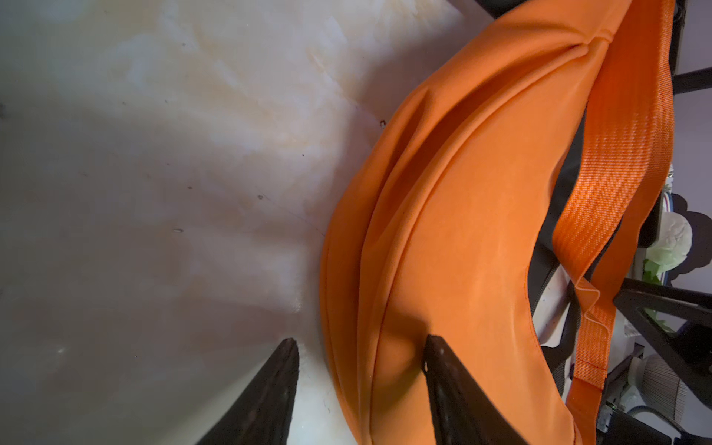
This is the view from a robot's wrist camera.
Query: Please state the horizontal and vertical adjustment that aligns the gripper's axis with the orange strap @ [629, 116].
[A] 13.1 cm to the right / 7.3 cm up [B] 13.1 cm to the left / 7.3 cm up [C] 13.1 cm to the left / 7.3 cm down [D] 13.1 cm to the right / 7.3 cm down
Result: [A] 13.1 cm to the right / 7.3 cm up
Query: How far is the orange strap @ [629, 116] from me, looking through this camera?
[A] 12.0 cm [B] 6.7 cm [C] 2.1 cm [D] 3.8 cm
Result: [A] 12.0 cm
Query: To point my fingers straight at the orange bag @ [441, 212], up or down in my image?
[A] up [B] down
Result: [A] up
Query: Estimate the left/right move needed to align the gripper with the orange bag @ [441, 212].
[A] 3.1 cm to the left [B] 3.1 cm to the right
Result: [B] 3.1 cm to the right
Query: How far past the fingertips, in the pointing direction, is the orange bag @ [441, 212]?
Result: 2.2 cm
